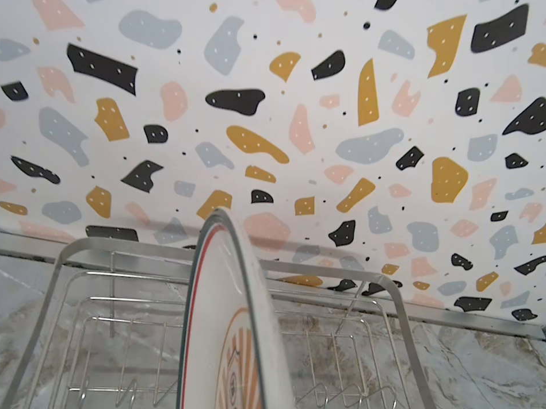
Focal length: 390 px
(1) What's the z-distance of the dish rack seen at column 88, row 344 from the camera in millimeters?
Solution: 374 mm.
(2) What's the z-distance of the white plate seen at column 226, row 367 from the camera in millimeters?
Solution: 154 mm.
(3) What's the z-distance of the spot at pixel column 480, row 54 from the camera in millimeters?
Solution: 320 mm.
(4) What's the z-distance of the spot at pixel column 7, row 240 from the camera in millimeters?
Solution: 432 mm.
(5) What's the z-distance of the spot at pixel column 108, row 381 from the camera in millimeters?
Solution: 355 mm.
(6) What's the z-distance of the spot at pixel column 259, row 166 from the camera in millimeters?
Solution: 398 mm.
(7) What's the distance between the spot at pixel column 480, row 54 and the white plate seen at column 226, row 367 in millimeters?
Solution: 311 mm.
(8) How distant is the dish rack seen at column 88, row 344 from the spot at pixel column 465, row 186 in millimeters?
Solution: 413 mm.
